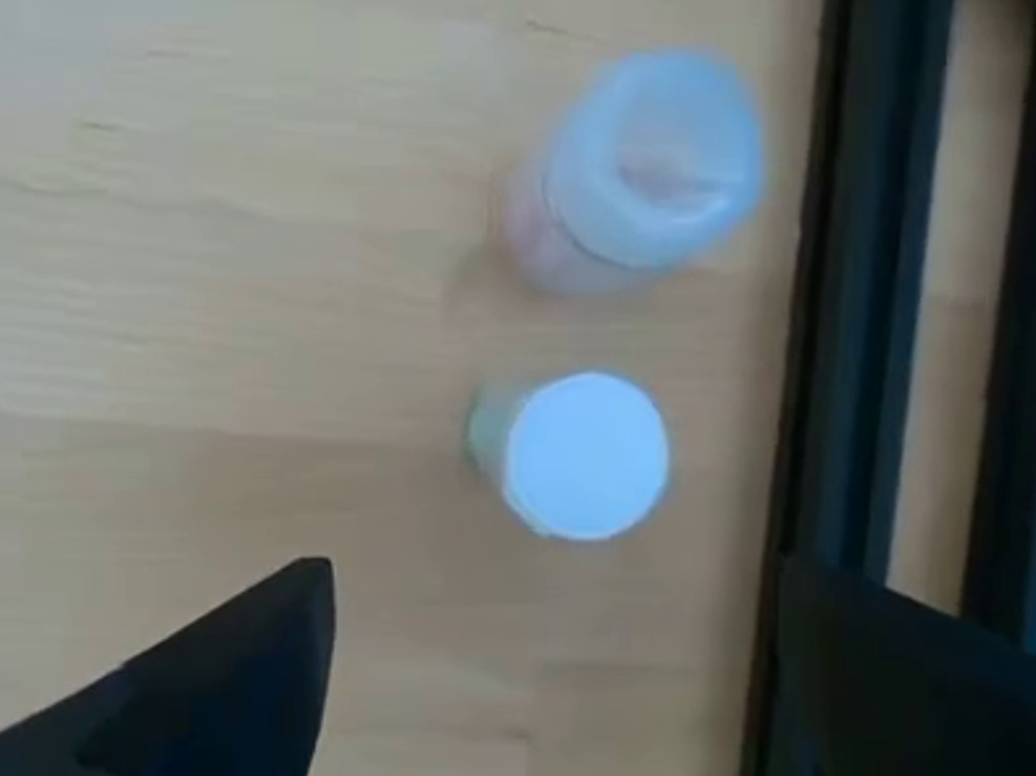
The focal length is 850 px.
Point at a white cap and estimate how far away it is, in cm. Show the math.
Location: (582, 456)
Endpoints: (506, 496), (662, 419)
Span in pixels = √((662 - 506)² + (496 - 419)²) = 174 px
Actual span ≈ 2.7 cm
Depth = focal length × actual span / span in pixels = 850 × 2.7 / 174 = 13.2 cm
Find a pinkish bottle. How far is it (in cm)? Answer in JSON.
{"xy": [637, 174], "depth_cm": 13.1}
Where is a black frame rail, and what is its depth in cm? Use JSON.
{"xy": [866, 377], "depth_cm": 18.3}
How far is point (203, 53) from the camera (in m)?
0.176
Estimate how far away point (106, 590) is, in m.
0.181
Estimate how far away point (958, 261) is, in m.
0.203
